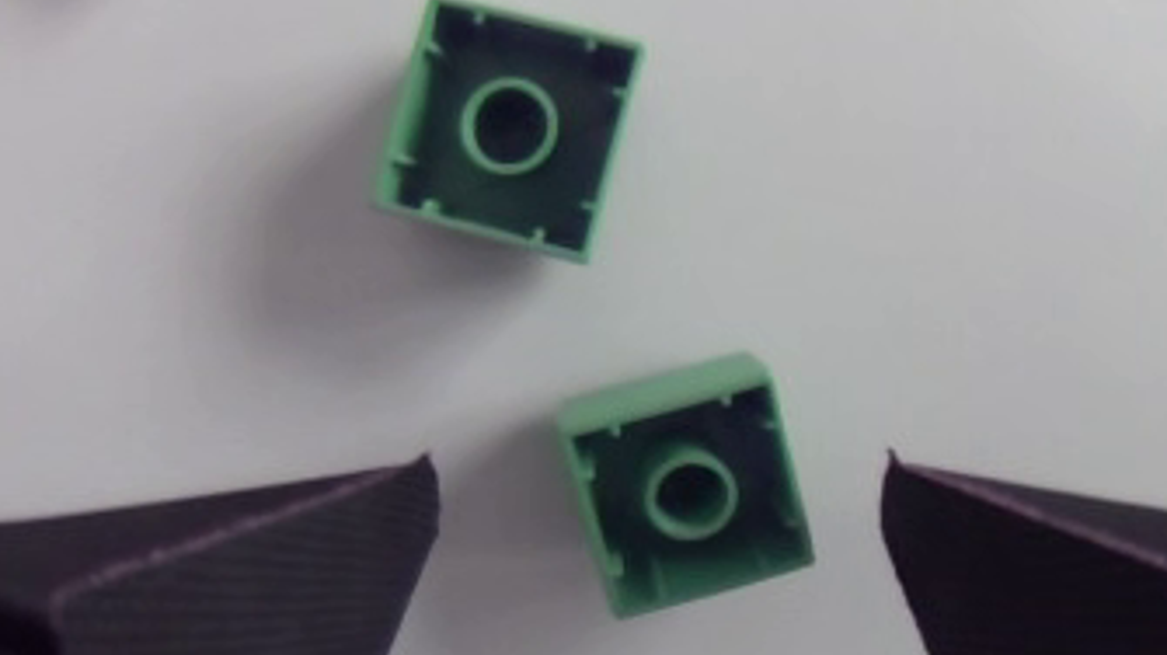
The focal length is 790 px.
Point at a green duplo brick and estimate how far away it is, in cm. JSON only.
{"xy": [677, 454], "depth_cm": 11.2}
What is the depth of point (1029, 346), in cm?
13.8
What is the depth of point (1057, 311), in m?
0.138
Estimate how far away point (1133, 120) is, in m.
0.136
